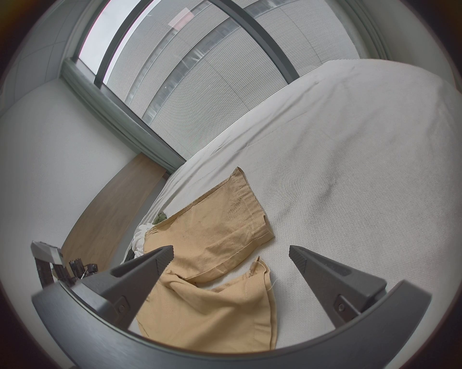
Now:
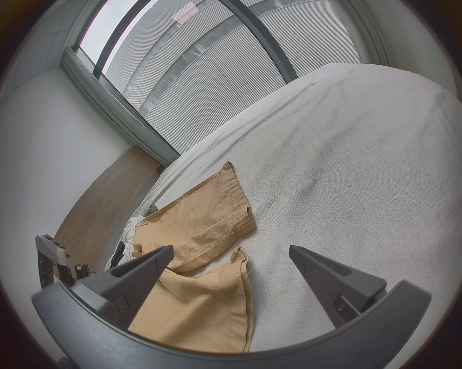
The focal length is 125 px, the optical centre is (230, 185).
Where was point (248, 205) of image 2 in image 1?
[264, 213]
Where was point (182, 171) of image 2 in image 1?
[189, 178]
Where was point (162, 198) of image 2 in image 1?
[171, 205]
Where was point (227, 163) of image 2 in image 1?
[237, 169]
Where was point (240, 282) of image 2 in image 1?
[265, 294]
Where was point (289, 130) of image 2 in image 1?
[298, 133]
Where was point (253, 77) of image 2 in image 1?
[255, 79]
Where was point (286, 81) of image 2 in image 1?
[287, 81]
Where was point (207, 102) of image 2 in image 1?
[210, 107]
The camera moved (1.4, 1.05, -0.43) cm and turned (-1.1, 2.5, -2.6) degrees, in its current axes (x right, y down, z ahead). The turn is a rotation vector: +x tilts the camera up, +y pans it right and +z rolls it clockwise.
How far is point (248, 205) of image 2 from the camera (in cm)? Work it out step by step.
Match in image 1: (264, 213)
Lens distortion: small
Corrected for the turn = (264, 213) rotated by (1.1, -2.5, 2.6) degrees = (257, 212)
Parallax in x = 257 - 248 = 9 px, too small to triangulate
Depth by eye: about 19.8 cm
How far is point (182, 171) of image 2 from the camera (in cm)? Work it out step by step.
Match in image 1: (189, 178)
Lens distortion: small
Corrected for the turn = (189, 178) rotated by (1.1, -2.5, 2.6) degrees = (183, 173)
Parallax in y = 173 - 171 = 2 px, too small to triangulate
Depth by eye: about 65.7 cm
